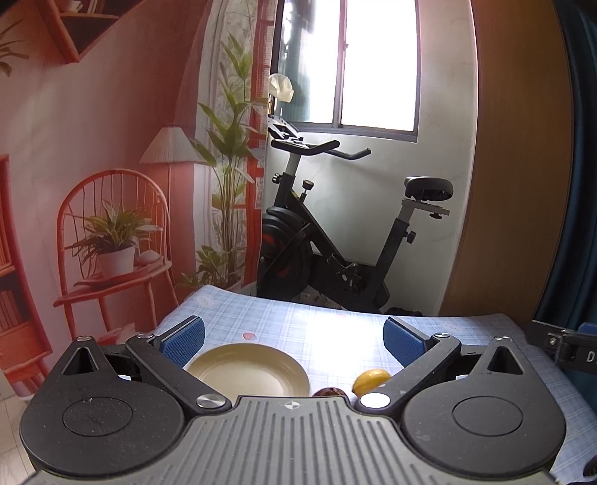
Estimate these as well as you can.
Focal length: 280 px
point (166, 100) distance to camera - 0.728 meters
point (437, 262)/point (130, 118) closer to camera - point (130, 118)
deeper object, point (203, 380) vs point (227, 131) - point (227, 131)
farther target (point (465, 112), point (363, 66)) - point (363, 66)
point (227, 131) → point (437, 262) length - 1.142 meters
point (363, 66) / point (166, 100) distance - 1.197 meters
